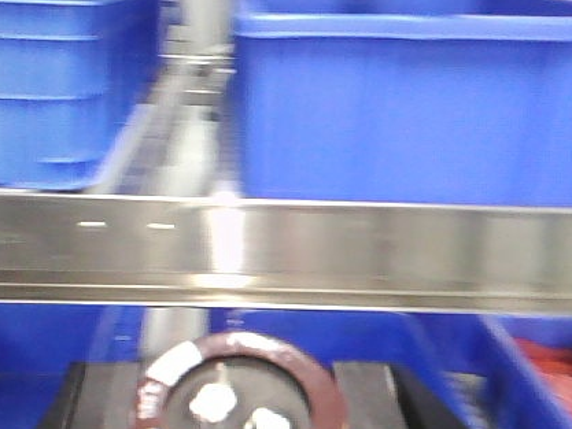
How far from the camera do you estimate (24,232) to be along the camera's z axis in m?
0.55

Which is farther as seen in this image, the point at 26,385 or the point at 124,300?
the point at 26,385

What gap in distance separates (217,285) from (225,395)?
19.22 inches

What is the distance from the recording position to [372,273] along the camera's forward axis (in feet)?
1.94

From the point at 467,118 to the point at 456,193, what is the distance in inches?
2.63

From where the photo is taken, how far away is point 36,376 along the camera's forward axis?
120.2 cm

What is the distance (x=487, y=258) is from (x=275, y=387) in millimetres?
521

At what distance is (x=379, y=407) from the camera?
4.11 inches

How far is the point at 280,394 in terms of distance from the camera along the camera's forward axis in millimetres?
104

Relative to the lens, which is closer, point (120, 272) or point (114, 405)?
point (114, 405)

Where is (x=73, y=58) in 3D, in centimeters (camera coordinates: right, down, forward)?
(-18.2, -13.4, 57.5)

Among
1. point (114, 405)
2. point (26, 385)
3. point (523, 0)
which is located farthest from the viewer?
point (26, 385)

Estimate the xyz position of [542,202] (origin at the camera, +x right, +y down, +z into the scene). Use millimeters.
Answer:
(221, -10, 614)

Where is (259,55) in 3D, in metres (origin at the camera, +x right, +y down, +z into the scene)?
(-0.021, -0.126, 0.542)

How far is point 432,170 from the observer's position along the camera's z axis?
58.8 centimetres

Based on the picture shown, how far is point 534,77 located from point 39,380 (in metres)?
0.99

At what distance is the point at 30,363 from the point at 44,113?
0.76 meters

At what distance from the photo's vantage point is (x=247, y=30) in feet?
1.75

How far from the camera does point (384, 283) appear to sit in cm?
59.3

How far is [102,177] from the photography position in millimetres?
619

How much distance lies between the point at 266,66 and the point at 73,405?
0.47 metres

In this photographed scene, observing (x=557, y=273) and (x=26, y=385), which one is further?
(x=26, y=385)

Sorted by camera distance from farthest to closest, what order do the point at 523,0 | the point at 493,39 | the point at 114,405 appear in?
the point at 523,0 → the point at 493,39 → the point at 114,405
